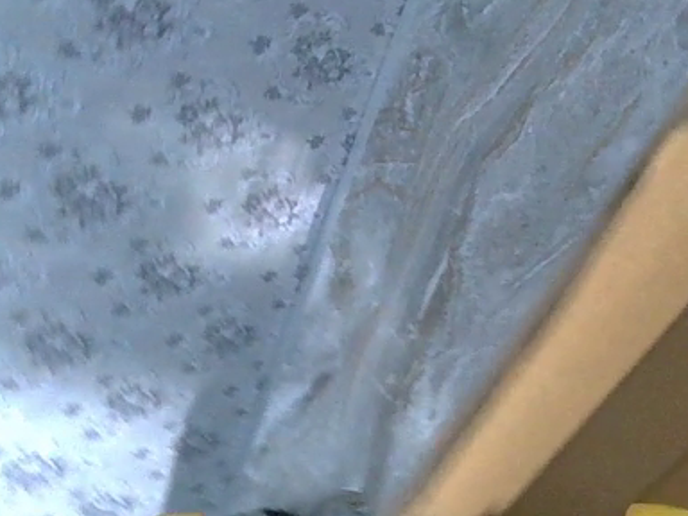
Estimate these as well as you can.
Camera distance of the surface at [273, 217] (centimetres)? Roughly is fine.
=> 53
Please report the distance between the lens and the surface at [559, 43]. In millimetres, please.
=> 369
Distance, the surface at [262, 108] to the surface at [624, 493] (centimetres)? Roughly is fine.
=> 33
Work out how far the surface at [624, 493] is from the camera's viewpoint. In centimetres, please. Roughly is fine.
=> 33
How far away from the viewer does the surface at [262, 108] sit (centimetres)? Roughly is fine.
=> 48
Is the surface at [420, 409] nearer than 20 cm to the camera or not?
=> No
